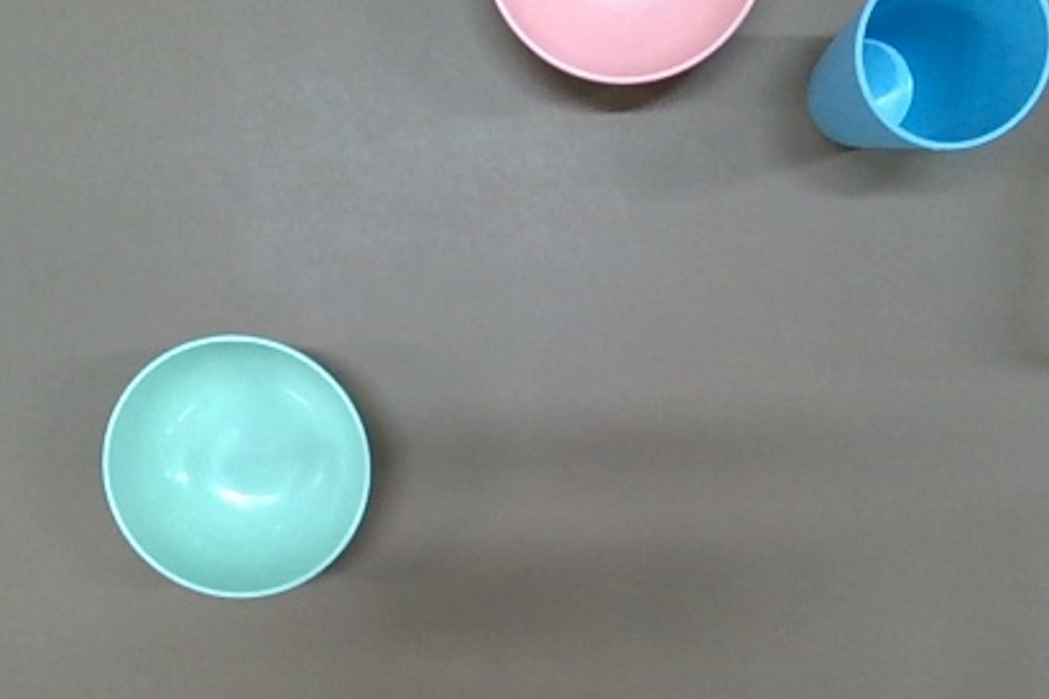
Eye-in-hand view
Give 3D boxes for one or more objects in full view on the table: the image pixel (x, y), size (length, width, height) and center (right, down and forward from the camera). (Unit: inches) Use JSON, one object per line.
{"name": "mint green bowl", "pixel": [236, 465], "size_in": [5.2, 5.1, 1.6], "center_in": [-5.9, 2.4, 20.4]}

